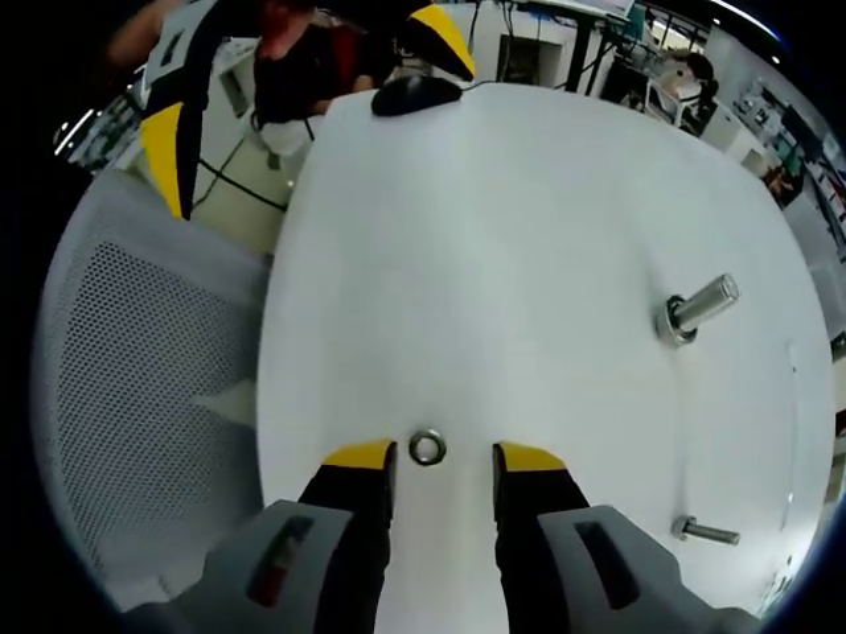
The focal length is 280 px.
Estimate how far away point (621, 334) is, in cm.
14.8
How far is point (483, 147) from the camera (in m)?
0.215
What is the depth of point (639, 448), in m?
0.121
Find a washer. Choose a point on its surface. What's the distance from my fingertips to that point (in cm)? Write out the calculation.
Where the fingertips would meet: pixel (441, 452), depth ≈ 12.5 cm
Washer: pixel (426, 449), depth ≈ 13.1 cm
Forward = object depth - fingertip depth = 13.1 - 12.5 = 0.6 cm
Right of the fingertips ≈ -0.7 cm
Down from the fingertips ≈ 0.1 cm
Distance = √(forward² + right² + down²) = √(0.6² + (-0.7)² + 0.1²) = 0.9 cm
